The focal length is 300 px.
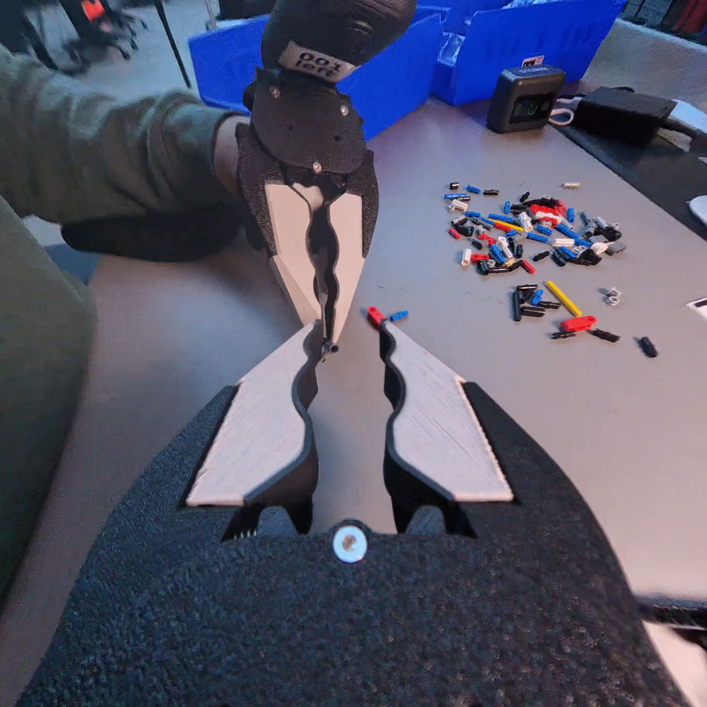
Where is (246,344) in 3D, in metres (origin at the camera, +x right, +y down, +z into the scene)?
(-0.084, -0.007, 0.232)

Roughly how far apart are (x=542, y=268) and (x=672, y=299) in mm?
100

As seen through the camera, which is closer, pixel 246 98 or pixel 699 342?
pixel 246 98

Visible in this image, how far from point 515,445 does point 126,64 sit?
4685 millimetres

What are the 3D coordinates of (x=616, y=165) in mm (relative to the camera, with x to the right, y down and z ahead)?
(322, -230, 363)

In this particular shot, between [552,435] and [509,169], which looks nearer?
[552,435]

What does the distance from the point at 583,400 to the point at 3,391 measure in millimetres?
357

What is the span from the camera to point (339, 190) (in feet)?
0.650

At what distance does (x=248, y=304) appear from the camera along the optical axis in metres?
0.255

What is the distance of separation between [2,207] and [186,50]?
13.943 feet

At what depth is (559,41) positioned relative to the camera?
45.3 centimetres

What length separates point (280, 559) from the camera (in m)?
0.050

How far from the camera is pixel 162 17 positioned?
1.651 m

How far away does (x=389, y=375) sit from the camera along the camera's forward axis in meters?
0.105

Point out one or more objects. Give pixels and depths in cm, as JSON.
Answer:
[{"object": "yellow axle", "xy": [562, 298], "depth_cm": 24.4}, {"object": "grey connector", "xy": [331, 348], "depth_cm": 20.9}, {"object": "red beam", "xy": [577, 323], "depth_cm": 22.4}]

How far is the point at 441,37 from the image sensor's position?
41.8 centimetres

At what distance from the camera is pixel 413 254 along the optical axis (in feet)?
0.935
